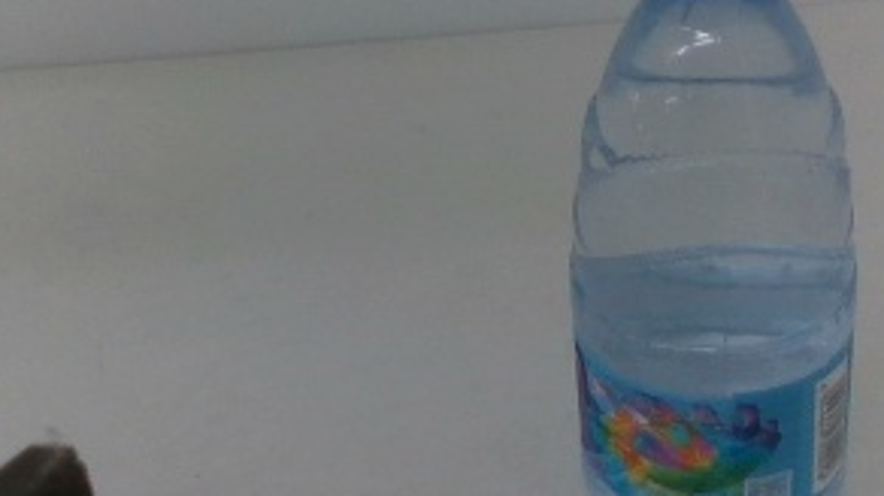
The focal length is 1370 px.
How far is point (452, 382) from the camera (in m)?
0.411
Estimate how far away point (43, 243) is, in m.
0.502
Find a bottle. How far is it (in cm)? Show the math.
Location: (715, 264)
Edges: (573, 225), (852, 225)
Size in the image = 852 − 573 = 279 px
Actual size ≈ 5.9 cm
Distance from the camera = focal length × actual size / size in the image = 1370 × 5.9 / 279 = 29.0 cm
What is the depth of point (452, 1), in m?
0.636
